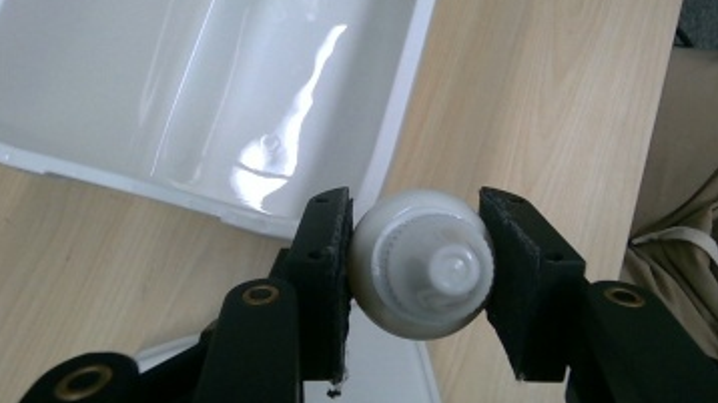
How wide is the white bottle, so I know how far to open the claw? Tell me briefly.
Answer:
About 2.8 centimeters across.
